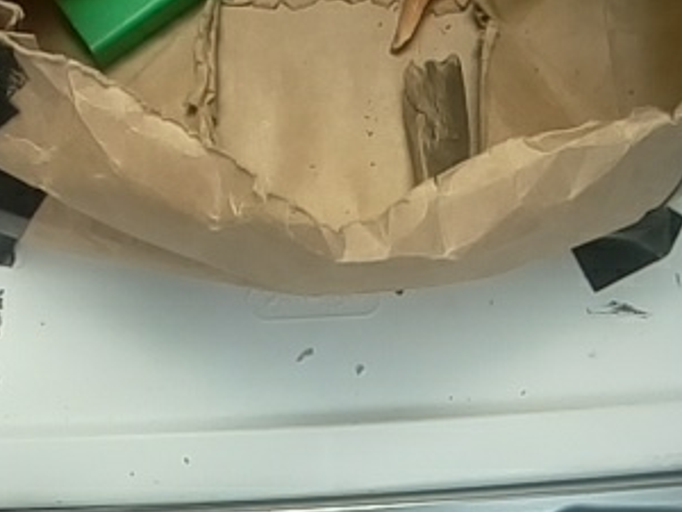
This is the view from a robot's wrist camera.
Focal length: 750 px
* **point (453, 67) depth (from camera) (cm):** 29
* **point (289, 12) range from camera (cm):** 30
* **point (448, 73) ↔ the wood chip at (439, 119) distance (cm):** 2
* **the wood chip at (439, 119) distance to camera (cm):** 29
